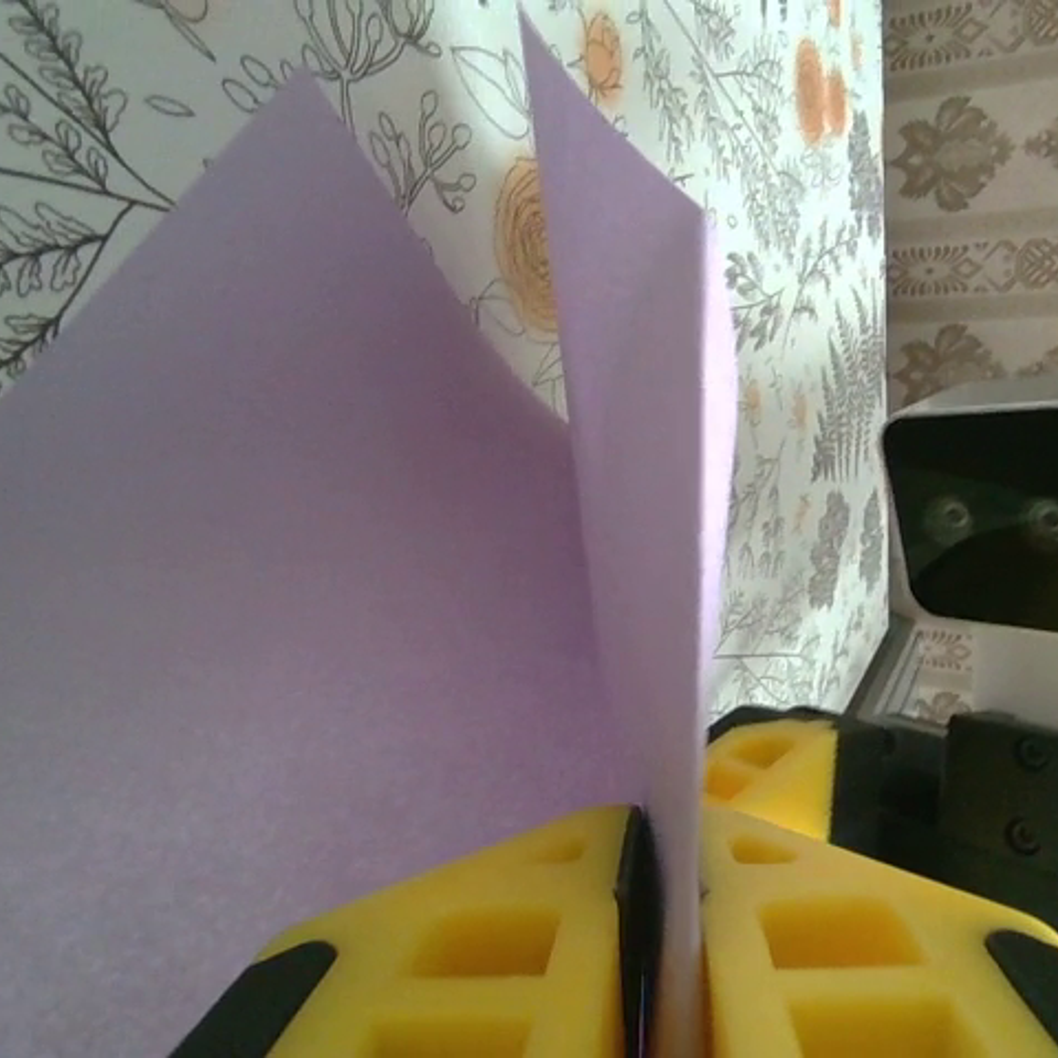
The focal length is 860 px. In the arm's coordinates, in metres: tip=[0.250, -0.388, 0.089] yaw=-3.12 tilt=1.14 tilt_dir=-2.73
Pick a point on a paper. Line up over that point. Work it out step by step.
Paper: at (263, 616)
Spot straight below the gripper: (240, 753)
Offset right in the picture ≈ 0.007 m
Offset up in the picture ≈ 0.019 m
Picture right, in the arm's axes = (cos(yaw), sin(yaw)) = (cos(-3.12), sin(-3.12)) = (-1.000, -0.022)
Picture up, in the arm's axes = (-sin(yaw), cos(yaw)) = (0.022, -1.000)
Move = offset right * picture right + offset up * picture up = 0.007 * (-1.000, -0.022) + 0.019 * (0.022, -1.000) = (-0.007, -0.019) m
Target = tip + move = (0.250, -0.388) + (-0.007, -0.019) = (0.243, -0.407) m
Distance to move = sqrt((-0.007)^2 + (-0.019)^2) = 0.02025 m
Lined up to begin with (within 0.02 m)? 0.02025 >= 0.02, so no
